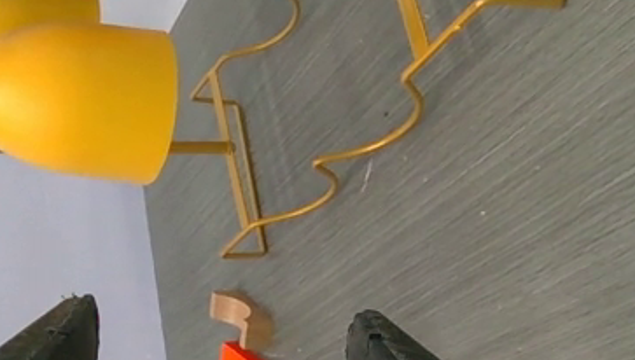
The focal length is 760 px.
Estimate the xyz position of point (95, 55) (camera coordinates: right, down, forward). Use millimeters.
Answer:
(-107, -60, 360)

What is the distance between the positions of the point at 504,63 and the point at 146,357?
644mm

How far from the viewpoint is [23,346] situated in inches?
4.41

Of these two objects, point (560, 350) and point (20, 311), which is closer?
point (560, 350)

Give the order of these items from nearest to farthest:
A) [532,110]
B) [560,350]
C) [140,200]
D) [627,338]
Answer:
[627,338] → [560,350] → [532,110] → [140,200]

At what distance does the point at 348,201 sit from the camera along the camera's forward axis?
0.550 metres

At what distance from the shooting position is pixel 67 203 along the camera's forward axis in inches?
37.68

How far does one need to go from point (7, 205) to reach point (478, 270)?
0.675 meters

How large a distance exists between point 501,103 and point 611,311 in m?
0.128

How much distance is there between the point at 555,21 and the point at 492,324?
0.531ft

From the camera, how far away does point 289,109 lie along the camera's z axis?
63.0cm

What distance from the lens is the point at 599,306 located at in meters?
0.369

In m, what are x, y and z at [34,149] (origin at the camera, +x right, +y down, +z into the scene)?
(-0.139, -0.015, 0.361)

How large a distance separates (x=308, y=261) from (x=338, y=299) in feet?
0.171

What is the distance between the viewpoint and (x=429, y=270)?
473mm

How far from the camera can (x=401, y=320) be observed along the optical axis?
0.492 m

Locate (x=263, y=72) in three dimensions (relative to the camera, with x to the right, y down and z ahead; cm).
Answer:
(-4.9, -9.3, 66.9)

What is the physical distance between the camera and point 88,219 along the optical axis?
962 mm

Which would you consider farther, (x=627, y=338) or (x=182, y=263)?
(x=182, y=263)

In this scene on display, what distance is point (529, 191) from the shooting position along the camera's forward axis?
0.409 metres

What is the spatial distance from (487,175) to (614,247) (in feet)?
0.295

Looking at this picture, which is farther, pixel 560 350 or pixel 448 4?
pixel 448 4

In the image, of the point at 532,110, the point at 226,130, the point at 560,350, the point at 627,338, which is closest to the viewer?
the point at 627,338
